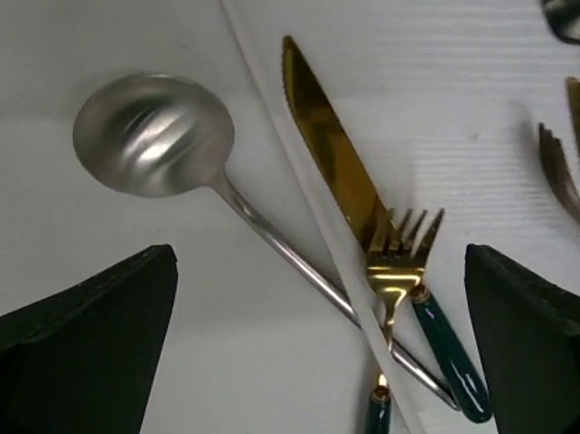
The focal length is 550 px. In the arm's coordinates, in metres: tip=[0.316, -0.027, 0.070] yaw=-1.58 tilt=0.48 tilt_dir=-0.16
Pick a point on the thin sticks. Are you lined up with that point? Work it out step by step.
Thin sticks: pixel (306, 182)
Where the gripper would land: (309, 175)
Error right in the image ≈ -0.001 m
Error up in the image ≈ -0.003 m
Image right, in the arm's axes = (cos(yaw), sin(yaw)) = (cos(-1.58), sin(-1.58)) = (-0.009, -1.000)
Image up, in the arm's axes = (-sin(yaw), cos(yaw)) = (1.000, -0.009)
Move = error right × image right + error up × image up = -0.001 × (-0.009, -1.000) + (-0.003) × (1.000, -0.009) = (-0.003, 0.001) m
Goal = tip + move = (0.316, -0.027) + (-0.003, 0.001) = (0.313, -0.026) m
Length of the move = √((-0.003)² + 0.001²) = 0.003 m
Lined up (within 0.02 m)? 0.003 < 0.02, so yes
